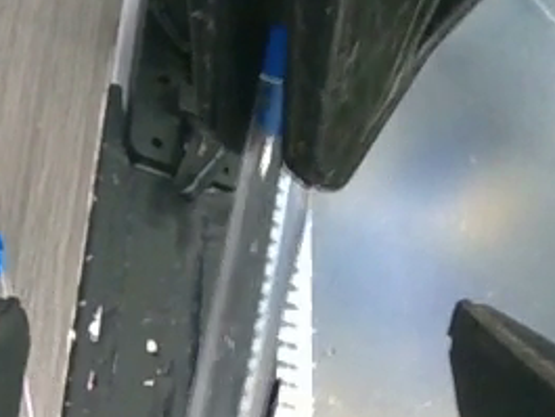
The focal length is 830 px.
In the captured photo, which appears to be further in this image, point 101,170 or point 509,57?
point 509,57

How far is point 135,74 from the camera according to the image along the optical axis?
42.9cm

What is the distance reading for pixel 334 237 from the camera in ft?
1.556

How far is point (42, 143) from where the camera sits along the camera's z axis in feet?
1.267

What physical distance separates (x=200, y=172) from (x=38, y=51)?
0.100 metres

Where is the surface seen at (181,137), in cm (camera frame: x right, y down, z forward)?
(-5.0, -3.7, 42.8)

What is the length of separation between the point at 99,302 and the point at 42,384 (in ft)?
0.153

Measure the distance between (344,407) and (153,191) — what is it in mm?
149

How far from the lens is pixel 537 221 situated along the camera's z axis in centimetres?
60.3

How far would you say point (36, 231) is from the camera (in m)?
0.365

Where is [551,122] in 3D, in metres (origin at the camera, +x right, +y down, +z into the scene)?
(0.222, -0.070, 0.673)

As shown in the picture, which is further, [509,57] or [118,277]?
[509,57]

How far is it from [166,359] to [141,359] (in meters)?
0.013

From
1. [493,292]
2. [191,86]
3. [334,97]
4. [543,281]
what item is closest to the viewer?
[334,97]

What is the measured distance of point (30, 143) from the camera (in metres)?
0.382

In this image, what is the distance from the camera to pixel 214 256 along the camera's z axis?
0.418m

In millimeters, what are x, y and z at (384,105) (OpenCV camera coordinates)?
(17, -16, 129)

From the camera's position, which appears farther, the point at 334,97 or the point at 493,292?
the point at 493,292

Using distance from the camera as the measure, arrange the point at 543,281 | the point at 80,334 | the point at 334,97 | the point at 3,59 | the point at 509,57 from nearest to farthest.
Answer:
the point at 334,97 → the point at 80,334 → the point at 3,59 → the point at 543,281 → the point at 509,57

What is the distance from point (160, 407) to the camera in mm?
367

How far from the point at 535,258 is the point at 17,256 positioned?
1.217ft

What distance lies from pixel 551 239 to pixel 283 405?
11.34 inches

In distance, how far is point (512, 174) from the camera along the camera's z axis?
0.608 metres
